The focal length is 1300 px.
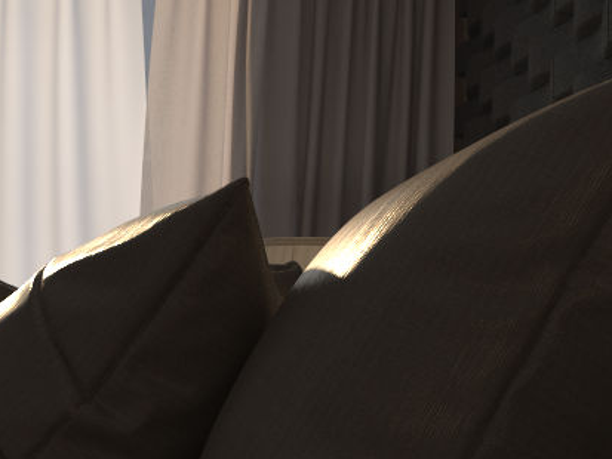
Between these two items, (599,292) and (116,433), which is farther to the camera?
(116,433)

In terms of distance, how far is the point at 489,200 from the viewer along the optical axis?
0.96m

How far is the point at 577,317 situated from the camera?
3.10ft

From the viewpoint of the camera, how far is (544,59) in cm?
303

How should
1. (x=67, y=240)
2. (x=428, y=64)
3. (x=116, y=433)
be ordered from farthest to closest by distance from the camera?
(x=428, y=64) > (x=67, y=240) > (x=116, y=433)

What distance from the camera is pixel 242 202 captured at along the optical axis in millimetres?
1092

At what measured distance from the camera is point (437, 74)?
4253mm

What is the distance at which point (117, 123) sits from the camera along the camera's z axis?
402 cm

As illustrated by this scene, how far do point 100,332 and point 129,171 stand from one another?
2912 mm

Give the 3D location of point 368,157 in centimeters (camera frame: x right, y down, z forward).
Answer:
(20, -23, 409)

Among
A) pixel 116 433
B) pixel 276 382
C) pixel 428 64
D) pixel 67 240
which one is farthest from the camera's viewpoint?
pixel 428 64

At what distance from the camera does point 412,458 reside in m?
0.93

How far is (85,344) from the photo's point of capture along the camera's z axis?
3.74ft

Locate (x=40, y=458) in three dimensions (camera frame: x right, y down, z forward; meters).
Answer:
(-0.23, 0.20, 1.14)

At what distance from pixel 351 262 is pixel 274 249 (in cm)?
172

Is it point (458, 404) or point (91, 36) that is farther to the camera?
point (91, 36)

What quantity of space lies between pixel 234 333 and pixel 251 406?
14 centimetres

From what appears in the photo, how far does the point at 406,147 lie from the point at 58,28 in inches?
45.5

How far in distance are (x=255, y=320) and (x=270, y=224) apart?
9.42 feet

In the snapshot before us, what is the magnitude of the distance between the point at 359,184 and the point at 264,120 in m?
0.37

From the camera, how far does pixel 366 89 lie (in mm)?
4229

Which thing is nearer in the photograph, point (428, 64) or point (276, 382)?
point (276, 382)

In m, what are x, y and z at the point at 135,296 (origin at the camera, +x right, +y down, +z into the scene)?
(-0.15, 0.06, 1.12)
